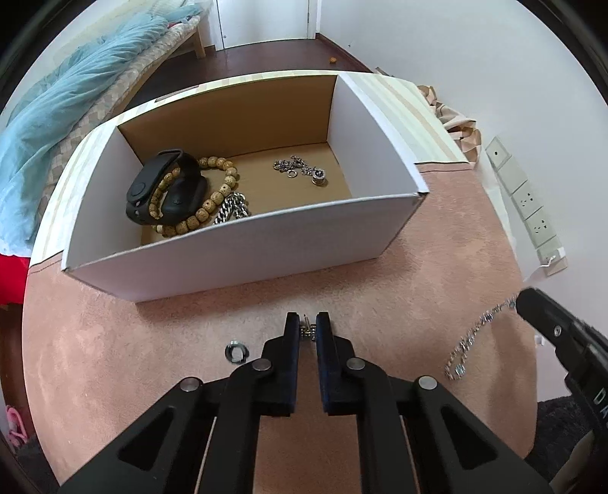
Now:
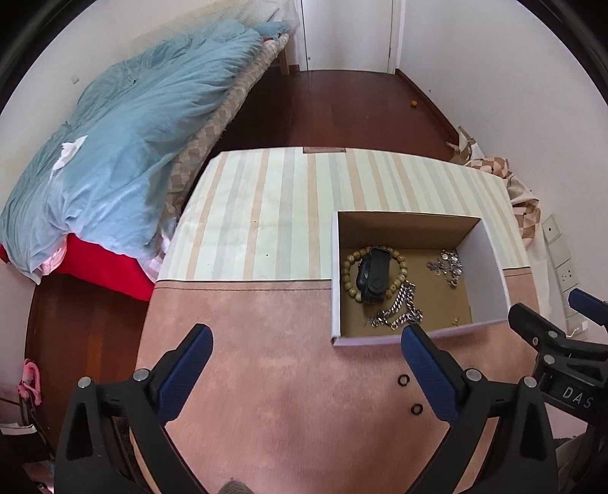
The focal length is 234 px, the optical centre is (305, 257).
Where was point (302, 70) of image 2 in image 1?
[218, 49]
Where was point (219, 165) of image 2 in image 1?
[84, 143]
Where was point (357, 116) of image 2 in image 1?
hidden
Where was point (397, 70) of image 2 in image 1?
[317, 34]
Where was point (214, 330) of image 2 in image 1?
[52, 306]
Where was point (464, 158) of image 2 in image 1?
hidden
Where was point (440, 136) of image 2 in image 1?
hidden
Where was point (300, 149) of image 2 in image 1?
[154, 100]
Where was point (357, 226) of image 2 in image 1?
[149, 135]
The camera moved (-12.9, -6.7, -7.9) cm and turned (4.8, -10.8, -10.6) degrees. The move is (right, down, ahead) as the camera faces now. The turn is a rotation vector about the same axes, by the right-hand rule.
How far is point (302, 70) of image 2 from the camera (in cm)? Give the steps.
In image 1: (218, 49)
Lens distortion: too large to triangulate
Estimated depth ≈ 172.1 cm
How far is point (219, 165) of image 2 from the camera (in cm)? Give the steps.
In image 1: (84, 143)
Lens distortion: too large to triangulate
Estimated depth ≈ 37.6 cm
